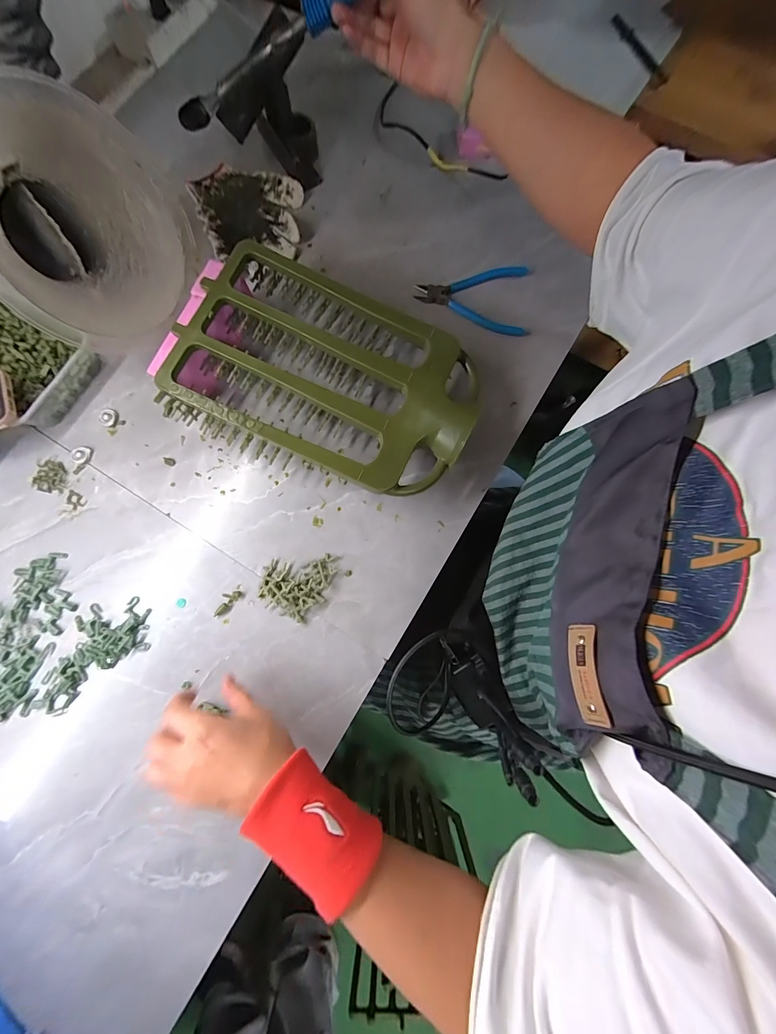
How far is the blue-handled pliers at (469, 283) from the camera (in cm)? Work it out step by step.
Opposite edges: (417, 284), (528, 333)
True size parallel to the image plane ≈ 16.1 cm
Size in the image = sqrt((528 - 417)^2 + (333 - 284)^2) = 121 px
Focal length ≈ 350 px
Distance from the camera = focal length * true size / size in the image = 350 * 16.1 / 121 = 46.6 cm
